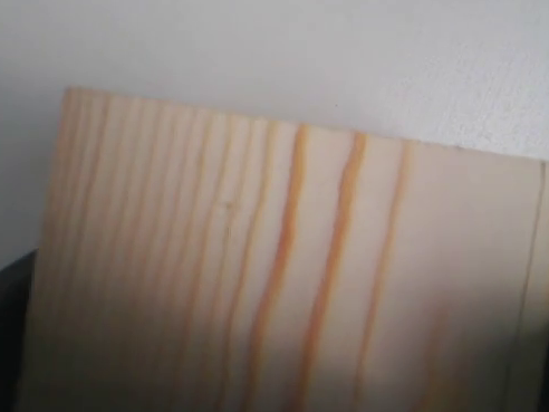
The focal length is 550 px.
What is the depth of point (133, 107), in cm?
8.3
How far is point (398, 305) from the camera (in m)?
0.080
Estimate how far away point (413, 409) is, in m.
0.079
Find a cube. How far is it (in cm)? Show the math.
Pixel: (295, 285)
Endpoints: (35, 262), (547, 342)
Size in pixels = √((547 − 35)² + (342 − 262)²) = 518 px
Physical size ≈ 7.7 cm
Distance from the camera = focal length × physical size / size in pixels = 550 × 7.7 / 518 = 8.2 cm
